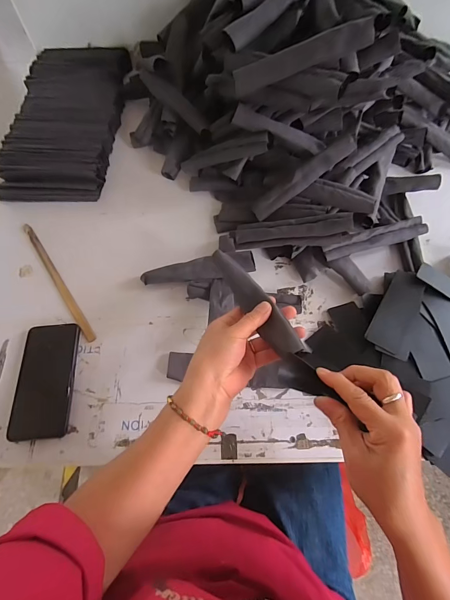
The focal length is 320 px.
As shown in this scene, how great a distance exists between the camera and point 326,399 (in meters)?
0.316

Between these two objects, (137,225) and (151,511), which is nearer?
(151,511)

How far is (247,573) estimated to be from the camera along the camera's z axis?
0.330 meters

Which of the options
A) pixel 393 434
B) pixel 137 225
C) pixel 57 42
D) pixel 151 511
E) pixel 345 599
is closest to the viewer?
pixel 393 434

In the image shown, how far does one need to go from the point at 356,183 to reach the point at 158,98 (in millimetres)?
387

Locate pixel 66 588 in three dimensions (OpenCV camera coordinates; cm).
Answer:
(-11.6, 21.1, 23.4)

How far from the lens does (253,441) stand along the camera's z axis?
1.451 feet

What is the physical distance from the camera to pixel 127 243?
586mm

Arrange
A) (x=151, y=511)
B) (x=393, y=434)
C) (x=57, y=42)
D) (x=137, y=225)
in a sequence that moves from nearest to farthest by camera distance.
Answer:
1. (x=393, y=434)
2. (x=151, y=511)
3. (x=137, y=225)
4. (x=57, y=42)

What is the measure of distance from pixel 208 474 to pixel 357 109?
0.627 metres

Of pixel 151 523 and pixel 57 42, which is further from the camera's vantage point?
pixel 57 42

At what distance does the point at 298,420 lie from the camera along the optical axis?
0.454m

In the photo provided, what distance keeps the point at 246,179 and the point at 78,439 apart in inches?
19.65

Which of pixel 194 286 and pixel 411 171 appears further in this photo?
pixel 411 171

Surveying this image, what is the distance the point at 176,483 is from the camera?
32.3cm

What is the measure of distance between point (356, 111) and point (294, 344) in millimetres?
442

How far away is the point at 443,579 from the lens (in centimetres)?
26.0

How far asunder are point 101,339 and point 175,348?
0.395ft

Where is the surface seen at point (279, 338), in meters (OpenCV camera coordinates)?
(0.061, 0.043, 0.355)

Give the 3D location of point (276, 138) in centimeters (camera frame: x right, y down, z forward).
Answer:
(8.3, -26.1, 51.6)

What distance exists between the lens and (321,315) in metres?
0.517

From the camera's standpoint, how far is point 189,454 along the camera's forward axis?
32.8cm

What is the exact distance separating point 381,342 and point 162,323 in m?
0.326
